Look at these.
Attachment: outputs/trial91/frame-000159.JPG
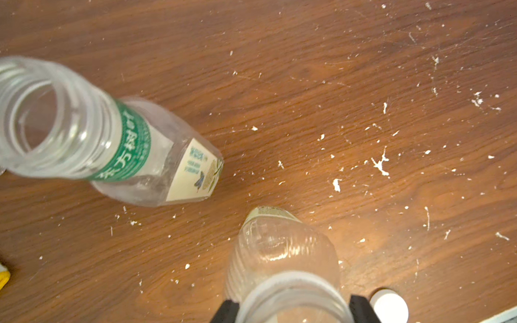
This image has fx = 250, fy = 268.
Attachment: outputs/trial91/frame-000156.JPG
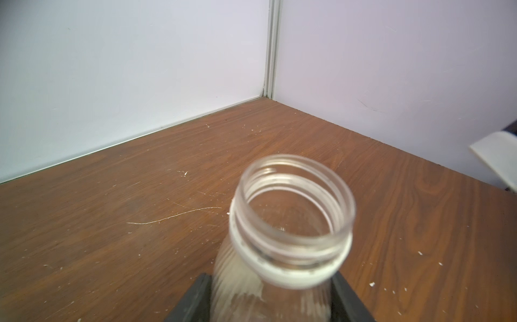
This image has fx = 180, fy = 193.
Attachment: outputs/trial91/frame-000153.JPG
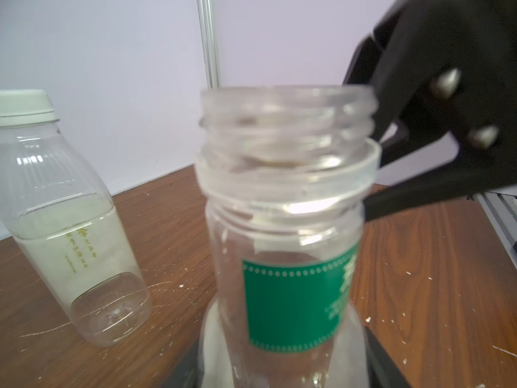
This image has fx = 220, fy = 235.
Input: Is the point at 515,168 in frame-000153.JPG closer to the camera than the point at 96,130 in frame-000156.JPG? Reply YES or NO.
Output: YES.
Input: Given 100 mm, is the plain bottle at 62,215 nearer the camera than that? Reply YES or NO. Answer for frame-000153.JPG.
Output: NO.
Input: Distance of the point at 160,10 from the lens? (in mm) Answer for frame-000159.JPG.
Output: 308 mm.
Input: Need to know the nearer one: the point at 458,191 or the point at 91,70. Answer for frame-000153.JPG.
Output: The point at 458,191.
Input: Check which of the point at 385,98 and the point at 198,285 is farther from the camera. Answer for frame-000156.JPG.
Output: The point at 385,98.
